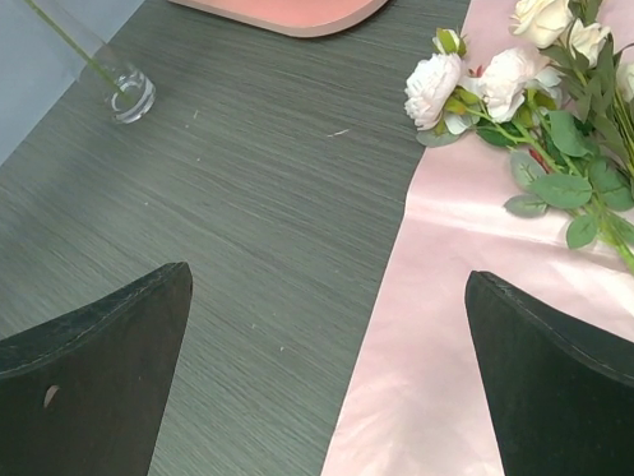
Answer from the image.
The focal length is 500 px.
1. Which of the surface at (509, 69) and the surface at (356, 104) is at the greater distance from the camera?
surface at (356, 104)
2. Which one is deeper in the image, the surface at (12, 240) or the surface at (382, 266)?
surface at (12, 240)
3. What's the range from the camera to the surface at (457, 283) (centimeters)? Digits only.
38.1
4. What depth would a depth sensor at the camera report for the surface at (583, 123) (centimeters)? Digits only.
36.3
5. How far off is the surface at (522, 197) from whoever took this picture (centimeters)? Digits only.
37.5
6. distance the surface at (522, 197) and the surface at (12, 240)
Answer in centimeters. Digits only.
56.0
